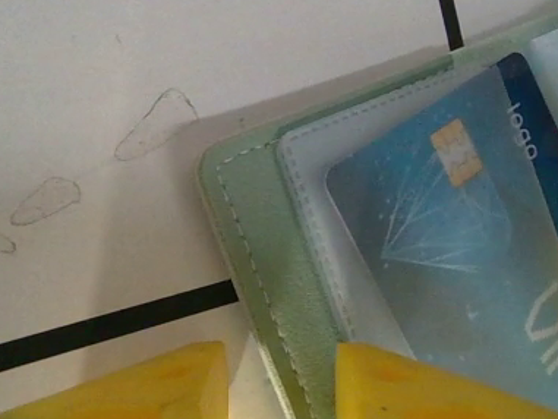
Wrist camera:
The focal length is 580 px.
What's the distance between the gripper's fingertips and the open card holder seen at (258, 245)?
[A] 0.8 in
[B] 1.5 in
A
